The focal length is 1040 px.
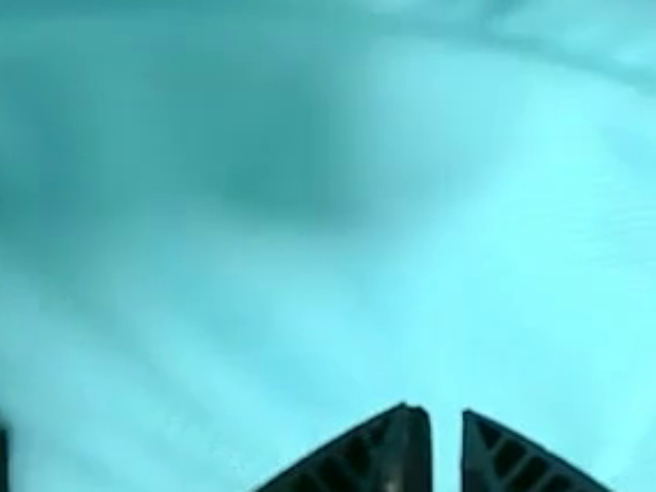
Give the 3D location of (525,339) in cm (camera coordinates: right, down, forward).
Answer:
(3.4, 1.6, 17.8)

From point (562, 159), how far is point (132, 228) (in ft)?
0.241

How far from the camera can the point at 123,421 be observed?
0.186 meters

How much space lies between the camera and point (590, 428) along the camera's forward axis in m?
0.178

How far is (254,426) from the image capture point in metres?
0.183

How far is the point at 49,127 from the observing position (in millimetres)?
182

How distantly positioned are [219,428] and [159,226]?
3.6cm

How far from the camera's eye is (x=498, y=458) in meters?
0.119

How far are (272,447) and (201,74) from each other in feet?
0.211

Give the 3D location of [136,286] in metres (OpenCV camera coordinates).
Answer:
(-0.032, 0.007, 0.183)

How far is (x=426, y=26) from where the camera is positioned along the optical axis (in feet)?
0.571

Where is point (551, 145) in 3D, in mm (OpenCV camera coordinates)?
(38, -17, 174)

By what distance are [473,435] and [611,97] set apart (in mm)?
75

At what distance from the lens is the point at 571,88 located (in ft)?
0.566

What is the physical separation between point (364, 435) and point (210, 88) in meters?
0.076

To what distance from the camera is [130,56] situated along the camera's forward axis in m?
0.179

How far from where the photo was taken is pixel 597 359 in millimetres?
177

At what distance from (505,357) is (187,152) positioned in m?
0.064
